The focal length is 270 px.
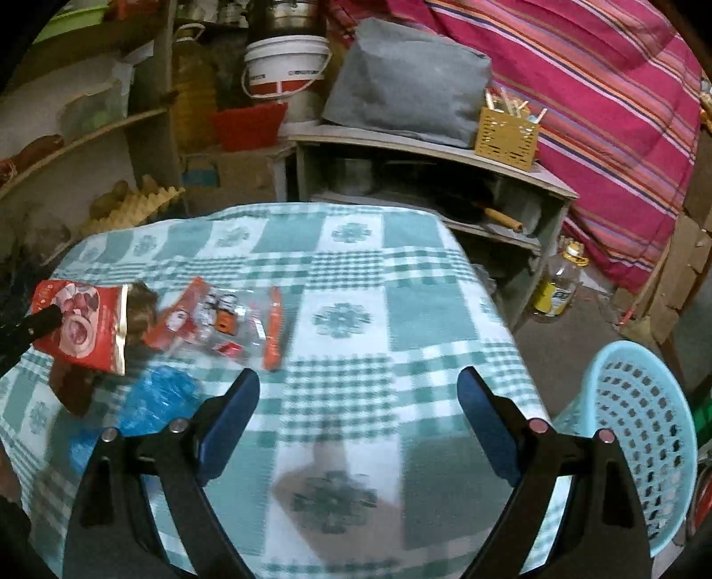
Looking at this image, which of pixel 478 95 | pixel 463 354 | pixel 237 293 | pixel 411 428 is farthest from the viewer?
pixel 478 95

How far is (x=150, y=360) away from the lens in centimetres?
19.0

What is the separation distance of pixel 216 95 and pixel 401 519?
3.691ft

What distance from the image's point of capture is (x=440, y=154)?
1.870ft

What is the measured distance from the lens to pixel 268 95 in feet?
2.268

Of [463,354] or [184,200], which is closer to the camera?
[463,354]

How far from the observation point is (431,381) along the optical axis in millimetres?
195

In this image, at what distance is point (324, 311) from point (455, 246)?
0.204 m

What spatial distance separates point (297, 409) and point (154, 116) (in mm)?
881

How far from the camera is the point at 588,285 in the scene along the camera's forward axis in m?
1.079

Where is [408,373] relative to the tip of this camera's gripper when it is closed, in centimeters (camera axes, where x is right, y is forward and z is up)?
(3.9, 7.3, -2.6)

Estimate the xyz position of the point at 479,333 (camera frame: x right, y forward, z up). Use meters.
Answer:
(0.111, 0.229, -0.037)

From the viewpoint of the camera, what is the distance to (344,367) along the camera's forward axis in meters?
0.206

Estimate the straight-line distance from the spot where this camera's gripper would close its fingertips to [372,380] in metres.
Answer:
0.075

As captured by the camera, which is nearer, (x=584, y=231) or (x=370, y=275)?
(x=370, y=275)

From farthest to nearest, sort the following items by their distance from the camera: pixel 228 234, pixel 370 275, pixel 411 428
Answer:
pixel 228 234 > pixel 370 275 > pixel 411 428

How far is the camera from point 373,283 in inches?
11.11

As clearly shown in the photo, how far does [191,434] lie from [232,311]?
0.154 meters

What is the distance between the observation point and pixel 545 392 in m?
0.709

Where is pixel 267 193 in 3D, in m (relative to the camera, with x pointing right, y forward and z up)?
(-0.220, 0.615, 0.240)

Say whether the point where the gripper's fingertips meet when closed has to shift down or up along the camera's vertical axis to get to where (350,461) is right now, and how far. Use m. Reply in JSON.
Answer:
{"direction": "down", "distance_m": 0.070}

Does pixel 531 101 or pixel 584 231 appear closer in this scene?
pixel 531 101

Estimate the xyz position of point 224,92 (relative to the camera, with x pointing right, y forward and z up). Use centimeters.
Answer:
(-48.3, 71.3, 72.7)

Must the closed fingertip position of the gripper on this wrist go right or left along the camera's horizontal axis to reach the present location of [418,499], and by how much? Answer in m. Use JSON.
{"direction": "right", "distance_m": 0.036}

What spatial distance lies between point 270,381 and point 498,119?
2.328ft

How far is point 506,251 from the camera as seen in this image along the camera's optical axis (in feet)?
2.864

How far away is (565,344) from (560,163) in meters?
0.706
